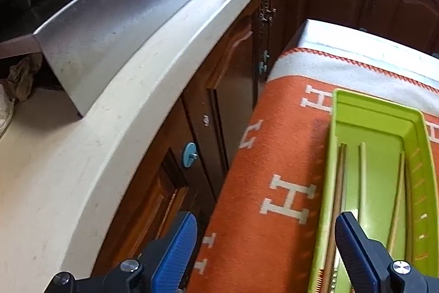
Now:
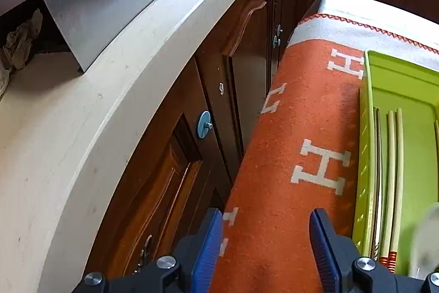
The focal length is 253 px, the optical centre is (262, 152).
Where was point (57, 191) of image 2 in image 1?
[67, 221]
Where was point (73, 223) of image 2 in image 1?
[79, 246]
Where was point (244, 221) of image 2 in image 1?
[220, 245]
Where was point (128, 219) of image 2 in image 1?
[122, 240]
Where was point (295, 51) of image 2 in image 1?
[273, 87]
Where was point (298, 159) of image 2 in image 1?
[268, 192]
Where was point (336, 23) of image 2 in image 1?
[313, 57]
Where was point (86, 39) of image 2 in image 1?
[83, 87]
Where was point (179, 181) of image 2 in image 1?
[167, 206]
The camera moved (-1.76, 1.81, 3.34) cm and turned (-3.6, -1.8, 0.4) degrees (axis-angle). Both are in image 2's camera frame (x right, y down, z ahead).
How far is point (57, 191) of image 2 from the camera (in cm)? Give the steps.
Match in image 1: (67, 221)
Lens distortion: too large to triangulate
Depth by eye ≈ 10.1 cm
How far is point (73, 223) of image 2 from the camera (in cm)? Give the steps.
Match in image 1: (79, 246)
Lens distortion: too large to triangulate
Depth by eye ≈ 10.4 cm
